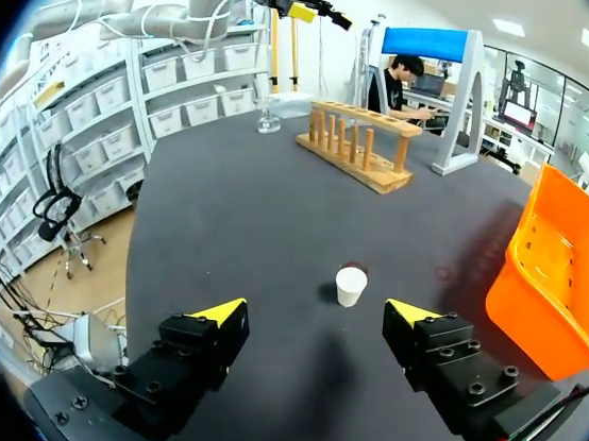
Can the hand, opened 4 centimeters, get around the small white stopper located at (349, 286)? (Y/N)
Y
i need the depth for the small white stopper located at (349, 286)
0.146 meters
